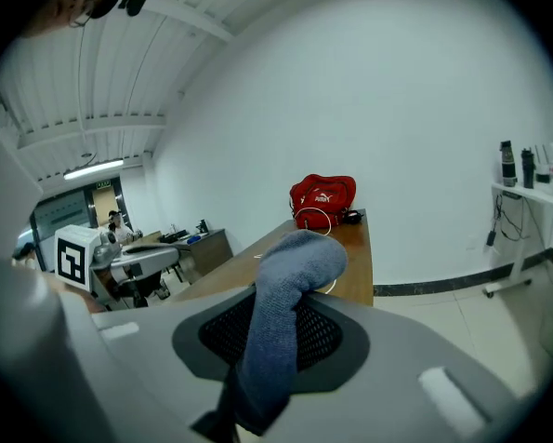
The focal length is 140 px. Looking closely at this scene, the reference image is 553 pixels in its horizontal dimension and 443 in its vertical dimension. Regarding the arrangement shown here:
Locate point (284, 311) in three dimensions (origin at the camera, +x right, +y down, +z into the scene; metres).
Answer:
(0.005, 0.056, 0.079)

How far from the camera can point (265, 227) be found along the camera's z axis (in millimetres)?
1340

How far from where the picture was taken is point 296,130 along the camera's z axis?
89.7cm

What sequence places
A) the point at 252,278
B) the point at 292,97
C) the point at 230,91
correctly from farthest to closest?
the point at 230,91
the point at 292,97
the point at 252,278

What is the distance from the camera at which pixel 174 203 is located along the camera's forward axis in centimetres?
236.7

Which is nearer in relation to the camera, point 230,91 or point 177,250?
point 177,250

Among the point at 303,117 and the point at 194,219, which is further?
the point at 194,219

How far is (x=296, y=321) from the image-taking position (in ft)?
0.277

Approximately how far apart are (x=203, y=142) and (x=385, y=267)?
2.207m

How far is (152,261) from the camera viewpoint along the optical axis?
0.488 feet

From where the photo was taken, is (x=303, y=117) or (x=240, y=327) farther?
(x=303, y=117)

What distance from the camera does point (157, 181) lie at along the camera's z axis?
2.690 metres

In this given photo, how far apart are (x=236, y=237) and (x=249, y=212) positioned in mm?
430

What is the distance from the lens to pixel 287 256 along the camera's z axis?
96mm

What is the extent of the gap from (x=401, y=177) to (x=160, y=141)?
3.823 meters

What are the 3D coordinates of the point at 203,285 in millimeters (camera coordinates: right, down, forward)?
(-278, 243, 472)

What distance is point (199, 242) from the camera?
4.707 ft

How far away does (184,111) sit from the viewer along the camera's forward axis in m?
1.512

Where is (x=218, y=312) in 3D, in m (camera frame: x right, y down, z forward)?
(-0.029, 0.047, 0.062)

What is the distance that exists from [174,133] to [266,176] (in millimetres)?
2055

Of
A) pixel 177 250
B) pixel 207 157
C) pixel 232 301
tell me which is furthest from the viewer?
pixel 207 157

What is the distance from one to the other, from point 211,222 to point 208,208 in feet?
0.692

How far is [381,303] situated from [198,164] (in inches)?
94.72
